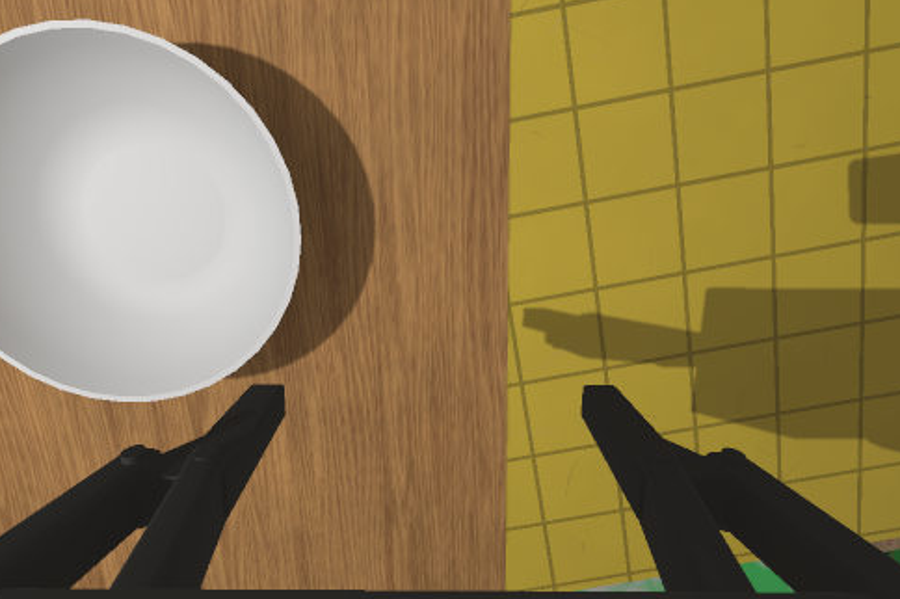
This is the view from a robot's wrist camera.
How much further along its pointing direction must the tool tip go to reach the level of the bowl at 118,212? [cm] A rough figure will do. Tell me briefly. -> 12cm ahead.
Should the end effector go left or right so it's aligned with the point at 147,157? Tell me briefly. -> Left!
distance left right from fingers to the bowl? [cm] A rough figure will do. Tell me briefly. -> 16cm left, approximately.
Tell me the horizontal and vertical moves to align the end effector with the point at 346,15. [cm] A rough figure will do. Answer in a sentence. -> Slide 4cm left and 13cm up.
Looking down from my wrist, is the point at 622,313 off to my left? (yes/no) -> No
